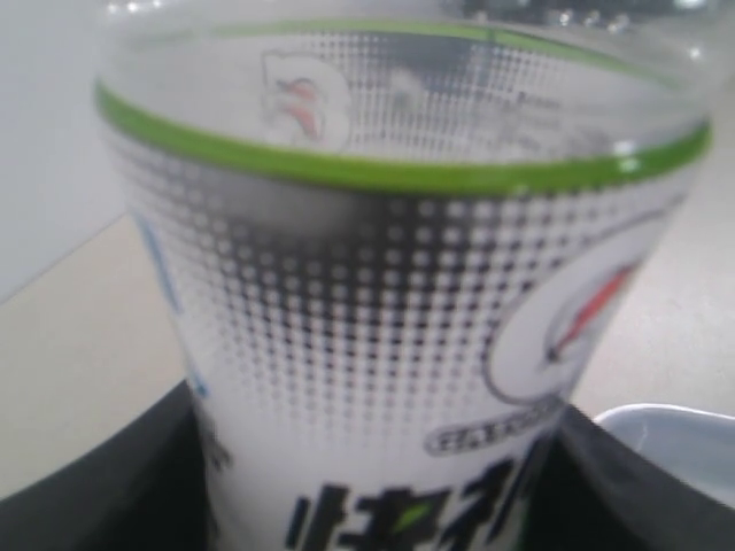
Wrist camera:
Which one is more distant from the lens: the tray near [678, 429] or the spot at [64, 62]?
The spot at [64, 62]
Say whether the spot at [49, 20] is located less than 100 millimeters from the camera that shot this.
No
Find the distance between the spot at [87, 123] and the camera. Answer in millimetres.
Approx. 368 millimeters
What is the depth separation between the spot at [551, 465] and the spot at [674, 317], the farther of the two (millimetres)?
Approx. 137 millimeters
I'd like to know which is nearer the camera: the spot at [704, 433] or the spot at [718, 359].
The spot at [704, 433]
